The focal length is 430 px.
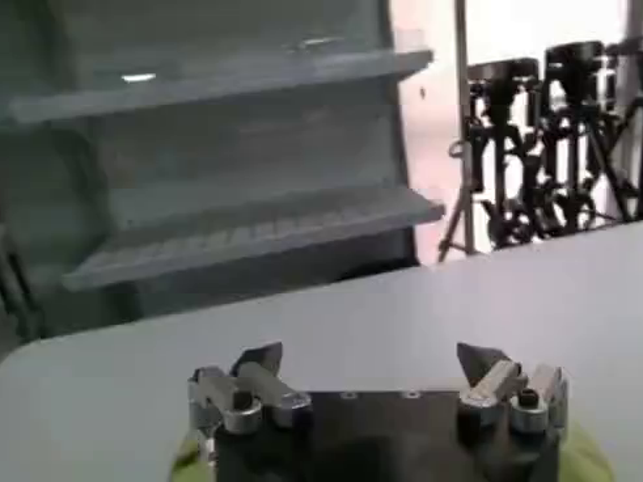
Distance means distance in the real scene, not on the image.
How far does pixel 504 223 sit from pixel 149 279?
106.4 cm

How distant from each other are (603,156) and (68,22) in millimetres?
1590

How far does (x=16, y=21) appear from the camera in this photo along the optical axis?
3.396 feet

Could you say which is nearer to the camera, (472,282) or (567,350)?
(567,350)

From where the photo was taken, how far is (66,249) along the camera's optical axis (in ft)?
3.422

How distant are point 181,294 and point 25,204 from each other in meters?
0.506

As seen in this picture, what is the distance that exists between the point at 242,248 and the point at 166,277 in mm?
438

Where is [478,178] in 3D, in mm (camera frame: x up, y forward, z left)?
(190, 1293, -480)

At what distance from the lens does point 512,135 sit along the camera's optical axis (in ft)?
3.902

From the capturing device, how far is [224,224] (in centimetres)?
119.1

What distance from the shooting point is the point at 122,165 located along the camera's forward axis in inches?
50.12

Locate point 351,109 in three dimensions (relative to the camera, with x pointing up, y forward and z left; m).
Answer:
(0.402, 1.323, -0.094)

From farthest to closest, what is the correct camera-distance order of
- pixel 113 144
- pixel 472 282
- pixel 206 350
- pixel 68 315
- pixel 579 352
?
pixel 113 144, pixel 68 315, pixel 472 282, pixel 206 350, pixel 579 352

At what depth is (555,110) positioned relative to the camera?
4.146 ft

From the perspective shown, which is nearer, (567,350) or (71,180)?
(567,350)

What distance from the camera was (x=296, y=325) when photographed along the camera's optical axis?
0.479 metres

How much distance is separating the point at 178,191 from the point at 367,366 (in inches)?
42.00

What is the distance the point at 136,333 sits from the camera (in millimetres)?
520

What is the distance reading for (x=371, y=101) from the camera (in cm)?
132.5

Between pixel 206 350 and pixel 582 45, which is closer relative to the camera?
pixel 206 350

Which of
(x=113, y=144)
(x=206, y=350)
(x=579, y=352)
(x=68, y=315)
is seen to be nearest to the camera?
(x=579, y=352)

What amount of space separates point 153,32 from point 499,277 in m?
1.161

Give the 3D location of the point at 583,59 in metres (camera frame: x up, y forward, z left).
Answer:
(0.514, 1.180, -0.742)
